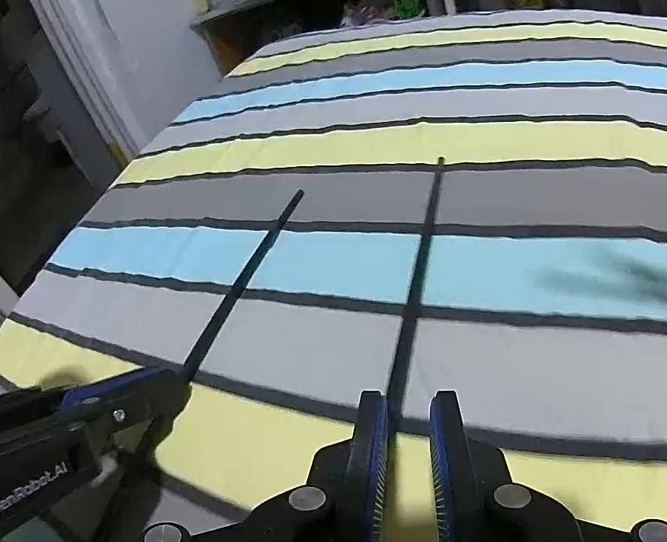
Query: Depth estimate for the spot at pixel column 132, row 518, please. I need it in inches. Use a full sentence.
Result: From where the picture was taken, the spot at pixel column 132, row 518 is about 6.8 in away.
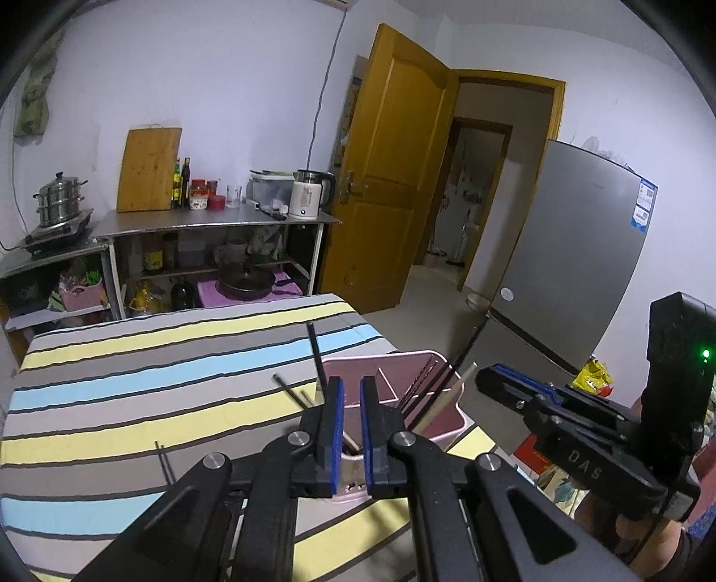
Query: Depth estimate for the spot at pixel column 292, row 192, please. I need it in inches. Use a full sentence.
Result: From where the picture was taken, the spot at pixel column 292, row 192 is about 47.2 in away.
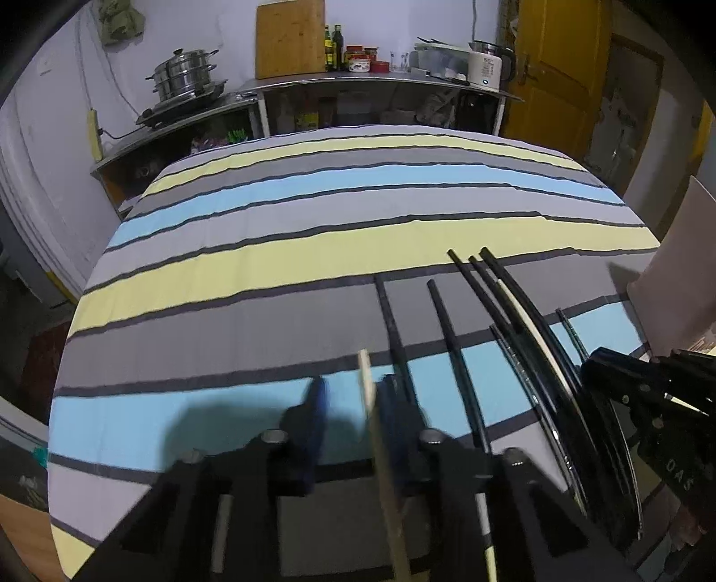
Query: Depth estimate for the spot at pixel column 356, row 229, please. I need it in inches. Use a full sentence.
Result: From where the picture was taken, the spot at pixel column 356, row 229 is about 7.4 in away.
